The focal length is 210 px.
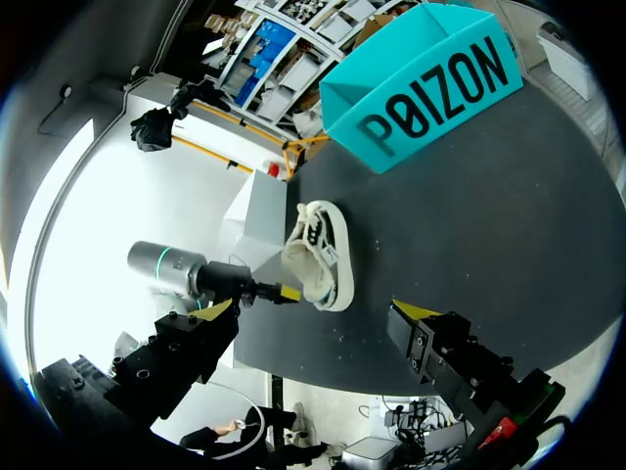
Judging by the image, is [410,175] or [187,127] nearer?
[410,175]

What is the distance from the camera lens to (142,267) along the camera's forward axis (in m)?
0.31

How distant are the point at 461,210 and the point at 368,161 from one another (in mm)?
203

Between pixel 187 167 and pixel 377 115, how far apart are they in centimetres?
209.3

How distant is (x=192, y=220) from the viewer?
5.500 feet

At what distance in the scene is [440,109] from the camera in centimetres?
25.1

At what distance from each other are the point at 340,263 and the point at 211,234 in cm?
170.0

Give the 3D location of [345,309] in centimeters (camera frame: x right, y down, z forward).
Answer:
(6.2, 14.7, 36.8)

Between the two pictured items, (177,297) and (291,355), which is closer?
(177,297)

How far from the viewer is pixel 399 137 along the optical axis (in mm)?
320

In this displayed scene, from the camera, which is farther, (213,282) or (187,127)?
(187,127)

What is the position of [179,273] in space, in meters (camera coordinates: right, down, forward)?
(-0.241, 0.076, 0.312)

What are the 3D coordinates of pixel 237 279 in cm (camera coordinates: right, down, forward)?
(-13.2, 8.3, 33.6)

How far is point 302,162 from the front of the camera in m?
2.46

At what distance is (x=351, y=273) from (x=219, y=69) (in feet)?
9.87

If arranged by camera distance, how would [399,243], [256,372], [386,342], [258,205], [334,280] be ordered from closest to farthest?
1. [386,342]
2. [399,243]
3. [334,280]
4. [258,205]
5. [256,372]

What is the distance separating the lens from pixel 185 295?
317 mm

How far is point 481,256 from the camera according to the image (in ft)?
0.67

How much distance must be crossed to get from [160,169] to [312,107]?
71.04 inches

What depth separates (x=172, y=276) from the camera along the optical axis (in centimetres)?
30.9

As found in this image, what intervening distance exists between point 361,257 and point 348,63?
0.49 meters

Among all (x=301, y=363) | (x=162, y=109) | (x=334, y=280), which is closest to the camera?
(x=334, y=280)

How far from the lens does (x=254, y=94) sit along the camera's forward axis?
188.4 cm
